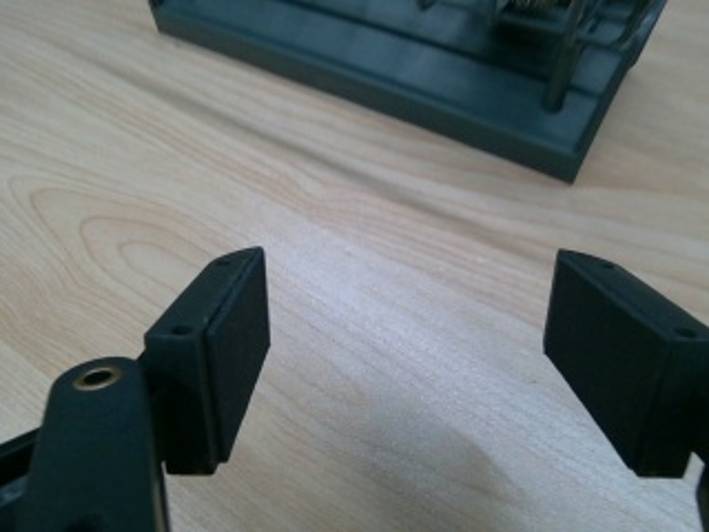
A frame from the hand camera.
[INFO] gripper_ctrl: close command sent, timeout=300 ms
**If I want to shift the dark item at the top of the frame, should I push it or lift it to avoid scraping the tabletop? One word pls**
Lift

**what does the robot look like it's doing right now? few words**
Hovering with an open, empty gripper

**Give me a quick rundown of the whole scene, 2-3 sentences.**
Two black gripper fingers are spread apart over a light wood-grain tabletop, with nothing between them. At the top of the frame is part of a dark rectangular base or tray with some thin rod-like parts on it, cut off by the image edge. The rest of the table in view is clear.

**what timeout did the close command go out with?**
300 ms

**Quick check: how far is the spot at (519, 357) from the spot at (422, 67)?**
It's about 13 centimetres.

